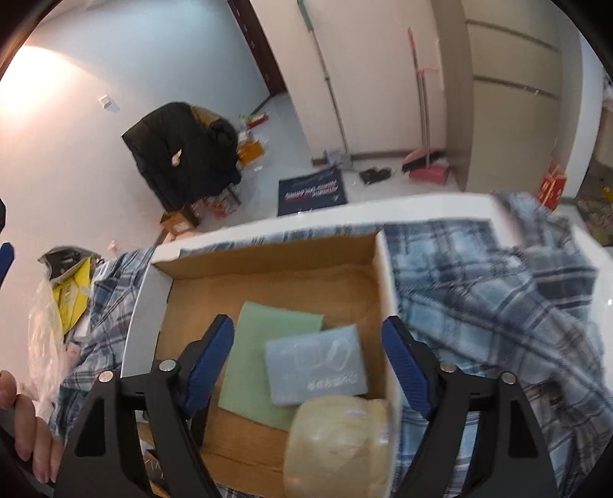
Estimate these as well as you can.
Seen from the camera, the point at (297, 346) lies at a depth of 0.5 feet.
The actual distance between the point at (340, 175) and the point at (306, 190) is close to 0.8 feet.
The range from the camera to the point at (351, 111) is 4.0 feet.
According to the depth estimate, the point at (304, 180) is 5.1 feet from the camera.
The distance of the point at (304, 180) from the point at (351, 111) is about 1.9 feet.
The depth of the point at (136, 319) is 0.6 feet.
